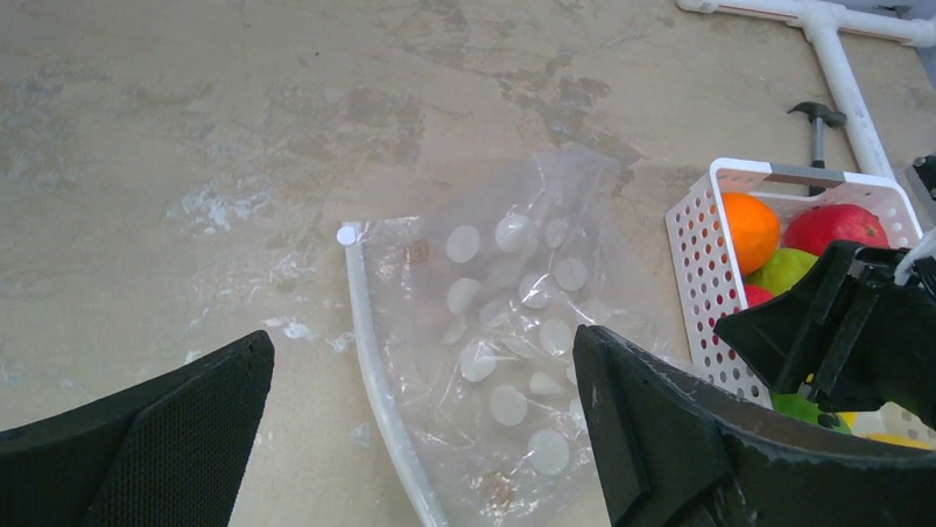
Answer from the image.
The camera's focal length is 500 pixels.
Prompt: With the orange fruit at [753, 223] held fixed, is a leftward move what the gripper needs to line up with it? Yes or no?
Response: No

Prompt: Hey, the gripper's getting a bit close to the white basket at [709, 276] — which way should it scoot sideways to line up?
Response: Right

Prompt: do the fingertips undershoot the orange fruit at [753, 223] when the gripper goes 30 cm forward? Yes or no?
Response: No

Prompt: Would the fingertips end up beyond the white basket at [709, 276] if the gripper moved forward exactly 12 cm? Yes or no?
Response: No

